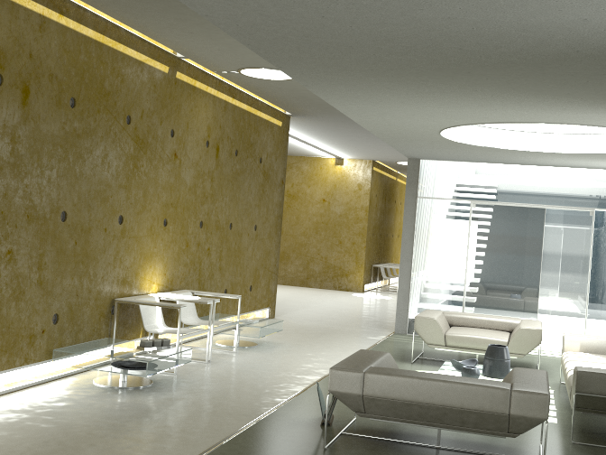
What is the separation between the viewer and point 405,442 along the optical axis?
5.87 meters

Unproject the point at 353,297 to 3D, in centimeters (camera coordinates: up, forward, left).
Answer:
(-159, 1821, -114)

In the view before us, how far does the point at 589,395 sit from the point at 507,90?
246 centimetres

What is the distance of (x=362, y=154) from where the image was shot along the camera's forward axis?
18.7m

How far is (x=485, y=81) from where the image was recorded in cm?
589

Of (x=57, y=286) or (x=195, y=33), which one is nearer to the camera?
(x=57, y=286)

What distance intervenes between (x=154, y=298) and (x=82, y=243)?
51.2 inches

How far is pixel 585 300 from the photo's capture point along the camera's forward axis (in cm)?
1149

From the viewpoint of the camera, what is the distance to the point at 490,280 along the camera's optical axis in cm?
1187

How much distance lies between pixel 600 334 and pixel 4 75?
37.8 feet

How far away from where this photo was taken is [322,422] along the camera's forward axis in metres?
6.21

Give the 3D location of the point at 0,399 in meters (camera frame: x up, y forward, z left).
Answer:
(-1.34, 6.32, 2.35)

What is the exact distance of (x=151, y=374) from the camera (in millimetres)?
6815

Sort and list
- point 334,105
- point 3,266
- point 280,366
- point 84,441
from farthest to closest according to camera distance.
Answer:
point 280,366
point 334,105
point 3,266
point 84,441

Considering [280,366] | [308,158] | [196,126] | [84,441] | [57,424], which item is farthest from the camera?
[308,158]

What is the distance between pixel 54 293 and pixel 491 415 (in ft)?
12.8

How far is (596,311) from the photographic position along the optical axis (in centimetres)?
1722

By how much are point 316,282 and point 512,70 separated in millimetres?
14865

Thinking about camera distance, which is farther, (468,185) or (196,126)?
(468,185)

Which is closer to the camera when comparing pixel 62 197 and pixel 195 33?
pixel 62 197

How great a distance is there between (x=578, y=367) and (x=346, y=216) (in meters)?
13.7

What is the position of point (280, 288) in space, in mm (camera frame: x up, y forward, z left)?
(-1461, 19234, 526)

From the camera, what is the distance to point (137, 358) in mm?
6829
